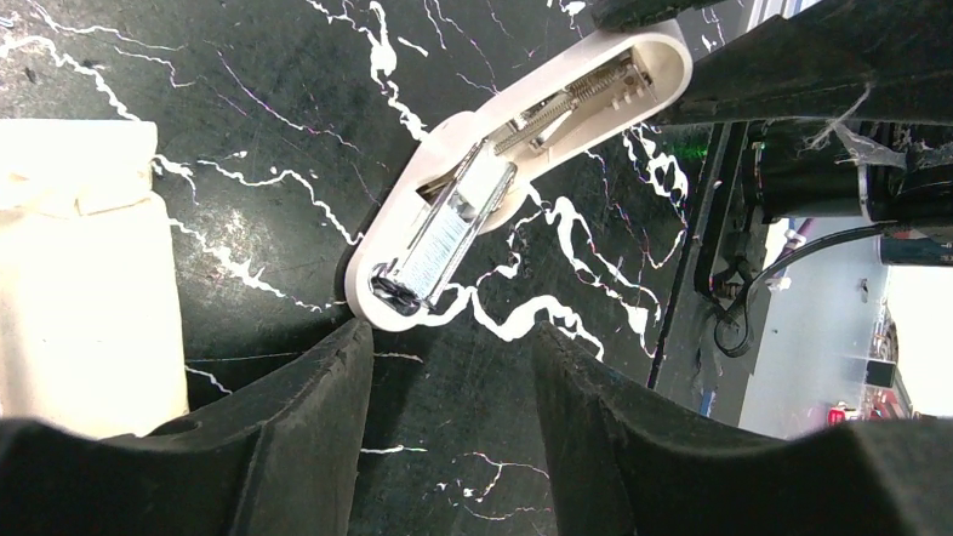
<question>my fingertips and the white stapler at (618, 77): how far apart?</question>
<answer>Estimated at 8.1cm.</answer>
